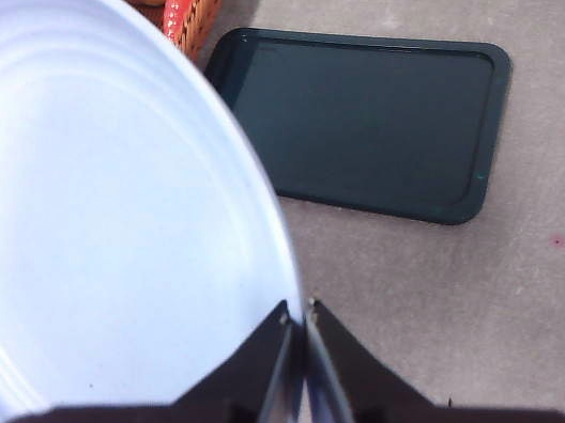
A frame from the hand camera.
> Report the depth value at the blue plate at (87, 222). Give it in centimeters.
18
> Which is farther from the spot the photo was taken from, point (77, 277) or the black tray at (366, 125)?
black tray at (366, 125)
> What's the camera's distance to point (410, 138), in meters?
0.38
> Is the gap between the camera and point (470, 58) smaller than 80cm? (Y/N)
Y.
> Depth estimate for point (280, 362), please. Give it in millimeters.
97
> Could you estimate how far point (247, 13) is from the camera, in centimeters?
49
